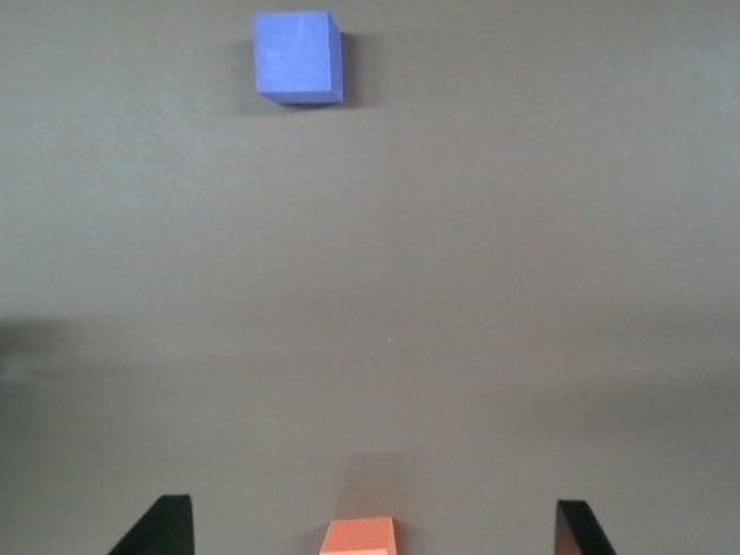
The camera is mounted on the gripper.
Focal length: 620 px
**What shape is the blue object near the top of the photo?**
Roughly a cube

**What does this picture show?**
A blue block and a partly visible orange block sit on a plain grey-brown surface, with the dark tips of a gripper at the bottom edge.

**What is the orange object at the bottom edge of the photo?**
It is an orange block, only partly in view.

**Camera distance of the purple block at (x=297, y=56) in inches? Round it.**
The depth is 19 inches.

